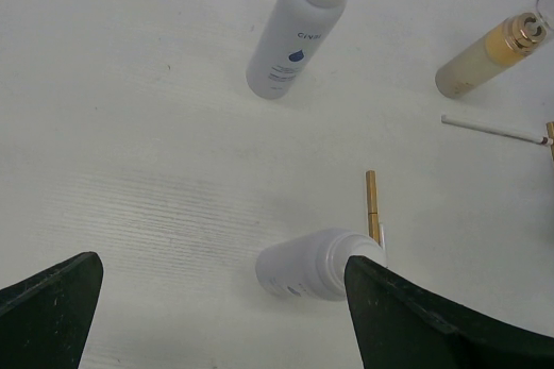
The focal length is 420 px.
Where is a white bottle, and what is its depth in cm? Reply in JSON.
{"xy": [312, 0], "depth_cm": 25.3}
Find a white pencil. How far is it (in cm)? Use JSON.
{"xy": [541, 139], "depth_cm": 42.9}
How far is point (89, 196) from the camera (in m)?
0.336
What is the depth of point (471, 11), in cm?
44.2
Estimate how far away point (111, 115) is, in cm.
35.0
